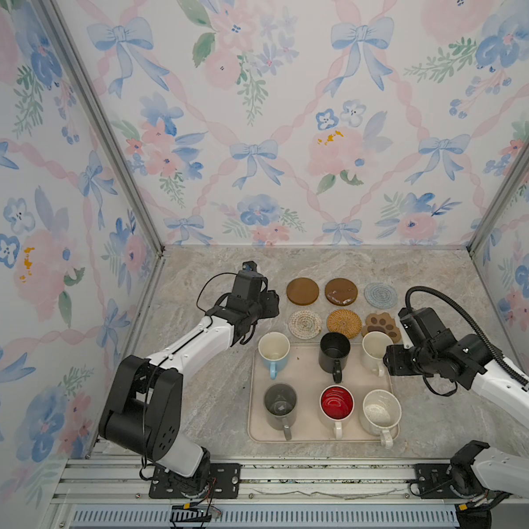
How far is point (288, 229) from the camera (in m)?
1.209
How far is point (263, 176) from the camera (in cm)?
104.3
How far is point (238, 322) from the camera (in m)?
0.644
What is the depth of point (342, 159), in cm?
99.8
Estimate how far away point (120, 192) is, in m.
1.026
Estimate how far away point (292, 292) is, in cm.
109.9
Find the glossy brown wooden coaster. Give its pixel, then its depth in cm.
(341, 292), 109.6 cm
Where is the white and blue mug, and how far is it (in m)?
(274, 347), 0.879 m
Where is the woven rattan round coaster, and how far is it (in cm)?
(346, 322), 102.7 cm
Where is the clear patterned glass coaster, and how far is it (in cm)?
(305, 324), 101.3 cm
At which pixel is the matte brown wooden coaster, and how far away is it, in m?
(302, 291), 1.104 m
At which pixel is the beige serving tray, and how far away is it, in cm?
(305, 403), 85.8 cm
